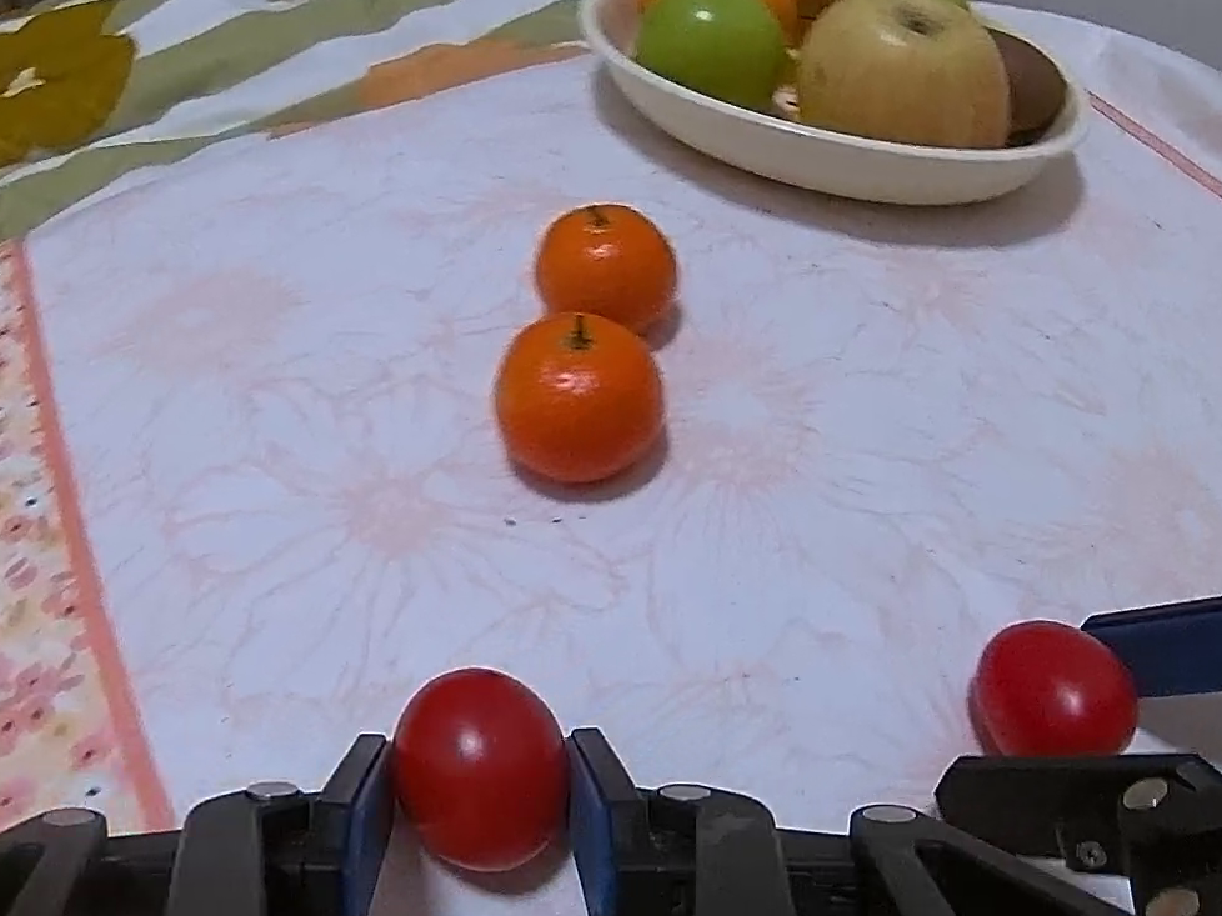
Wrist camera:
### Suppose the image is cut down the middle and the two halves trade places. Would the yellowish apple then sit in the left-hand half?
yes

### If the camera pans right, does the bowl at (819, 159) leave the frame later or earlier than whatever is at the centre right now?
later

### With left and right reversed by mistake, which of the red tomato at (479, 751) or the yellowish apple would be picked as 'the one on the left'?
the yellowish apple

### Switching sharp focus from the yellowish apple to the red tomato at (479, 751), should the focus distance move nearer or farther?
nearer

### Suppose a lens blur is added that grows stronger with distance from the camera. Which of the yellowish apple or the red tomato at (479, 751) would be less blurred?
the red tomato

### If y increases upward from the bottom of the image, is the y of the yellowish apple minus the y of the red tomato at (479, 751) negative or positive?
positive

